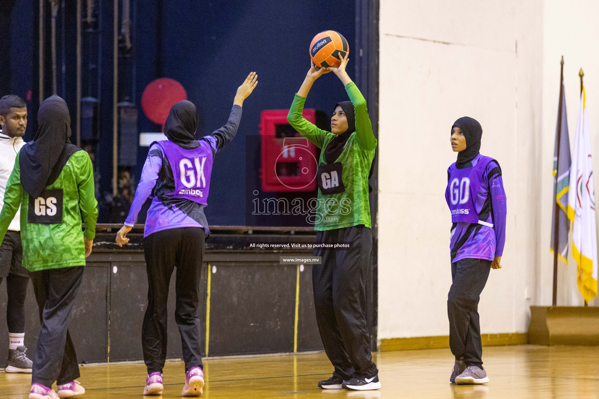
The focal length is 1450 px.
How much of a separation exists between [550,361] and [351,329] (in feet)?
14.6

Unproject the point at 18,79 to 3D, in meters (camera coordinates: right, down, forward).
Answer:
(-3.16, -1.35, 16.27)

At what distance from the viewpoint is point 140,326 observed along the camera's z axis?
38.8 feet

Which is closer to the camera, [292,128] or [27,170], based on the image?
[27,170]

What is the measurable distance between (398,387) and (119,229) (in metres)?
3.79

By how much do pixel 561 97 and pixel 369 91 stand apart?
311 centimetres

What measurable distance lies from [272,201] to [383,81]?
2.14 m

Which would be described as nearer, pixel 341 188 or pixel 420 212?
pixel 341 188

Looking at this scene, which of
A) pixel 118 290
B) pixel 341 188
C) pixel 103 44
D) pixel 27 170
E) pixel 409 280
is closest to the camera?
pixel 27 170

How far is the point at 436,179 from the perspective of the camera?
14.9 metres

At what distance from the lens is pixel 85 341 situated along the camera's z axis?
11367mm

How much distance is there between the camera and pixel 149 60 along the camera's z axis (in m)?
17.4

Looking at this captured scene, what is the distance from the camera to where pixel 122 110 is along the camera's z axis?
1719cm

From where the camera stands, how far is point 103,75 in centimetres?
1719

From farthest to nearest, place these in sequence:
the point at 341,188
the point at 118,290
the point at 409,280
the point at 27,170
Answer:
the point at 409,280 > the point at 118,290 > the point at 341,188 > the point at 27,170

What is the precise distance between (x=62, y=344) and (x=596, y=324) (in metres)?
9.51

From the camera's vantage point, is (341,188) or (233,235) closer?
(341,188)

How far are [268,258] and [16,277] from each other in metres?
3.34

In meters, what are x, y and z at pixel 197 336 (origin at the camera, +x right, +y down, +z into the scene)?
(-0.58, 0.77, 8.17)

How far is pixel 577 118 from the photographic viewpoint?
1675cm

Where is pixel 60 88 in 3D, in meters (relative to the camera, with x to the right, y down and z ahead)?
(-2.78, -1.29, 16.83)

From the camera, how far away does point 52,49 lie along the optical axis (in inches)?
659

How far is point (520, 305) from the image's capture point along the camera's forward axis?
1608 cm
